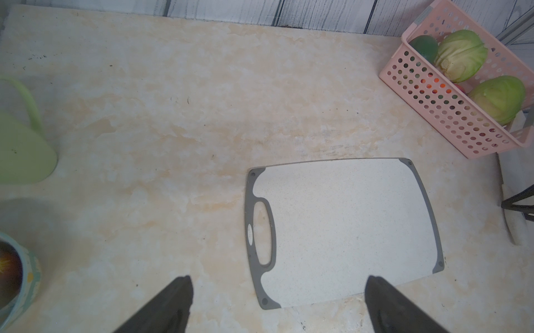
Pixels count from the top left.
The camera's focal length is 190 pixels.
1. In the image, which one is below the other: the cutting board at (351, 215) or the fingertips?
The fingertips appear below the cutting board at (351, 215) in the image.
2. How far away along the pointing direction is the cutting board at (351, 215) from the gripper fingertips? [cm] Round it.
19cm from the fingertips.
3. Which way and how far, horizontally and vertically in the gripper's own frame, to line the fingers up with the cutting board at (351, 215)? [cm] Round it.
The gripper should go 14cm right and 12cm down.
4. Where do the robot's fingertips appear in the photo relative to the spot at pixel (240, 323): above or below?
In the photo, the robot's fingertips are above the spot at pixel (240, 323).
